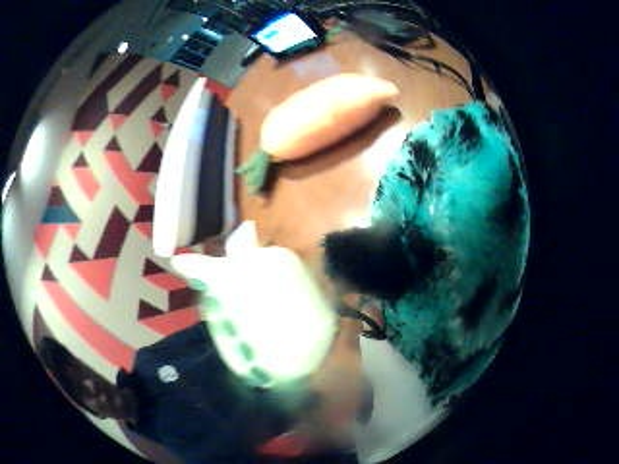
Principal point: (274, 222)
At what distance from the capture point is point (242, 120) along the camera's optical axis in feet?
1.028

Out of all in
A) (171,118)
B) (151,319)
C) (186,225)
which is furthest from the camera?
(171,118)

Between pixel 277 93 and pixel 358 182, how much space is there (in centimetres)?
24.9

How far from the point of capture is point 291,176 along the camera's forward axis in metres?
0.203

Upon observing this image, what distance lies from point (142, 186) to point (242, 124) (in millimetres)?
2246

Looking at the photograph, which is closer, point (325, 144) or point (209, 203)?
point (325, 144)

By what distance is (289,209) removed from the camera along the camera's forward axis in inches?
7.91

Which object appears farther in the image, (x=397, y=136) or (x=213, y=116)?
(x=213, y=116)

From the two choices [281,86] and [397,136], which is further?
[281,86]

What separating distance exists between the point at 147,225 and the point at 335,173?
7.497ft

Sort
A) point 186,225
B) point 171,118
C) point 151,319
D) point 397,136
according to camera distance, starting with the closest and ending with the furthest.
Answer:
point 397,136 < point 186,225 < point 151,319 < point 171,118

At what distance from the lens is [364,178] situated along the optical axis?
0.136m

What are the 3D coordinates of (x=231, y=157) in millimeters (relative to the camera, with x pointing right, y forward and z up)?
(-86, 276, 128)

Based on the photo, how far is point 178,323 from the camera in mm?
918

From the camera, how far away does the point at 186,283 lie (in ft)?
4.449

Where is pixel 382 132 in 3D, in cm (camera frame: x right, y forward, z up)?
(11.5, 12.3, 9.6)

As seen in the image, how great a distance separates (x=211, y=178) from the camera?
227 mm

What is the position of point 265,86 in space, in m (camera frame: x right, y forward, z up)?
(-0.020, 0.269, 0.316)

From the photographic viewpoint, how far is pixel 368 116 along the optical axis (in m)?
0.112

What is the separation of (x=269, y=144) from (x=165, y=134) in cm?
266.6

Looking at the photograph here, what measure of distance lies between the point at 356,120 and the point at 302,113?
53 millimetres

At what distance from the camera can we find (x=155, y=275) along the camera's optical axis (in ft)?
4.001

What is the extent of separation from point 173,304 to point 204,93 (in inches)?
59.77
